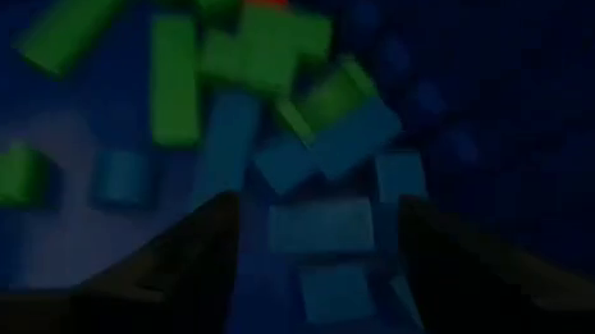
For a vector drawn from the long green brick at x=63, y=35 to the long blue block at x=347, y=142 in image coordinates, does its horizontal component point left or right? -> right
If the long green brick at x=63, y=35 drifted to the right in the image, would it gain clearance from the small blue block at x=398, y=167? -> no
Suppose a robot drags the small blue block at x=398, y=167 a little to the left. Relative to the image, is that toward the centre or away from the centre? -> toward the centre
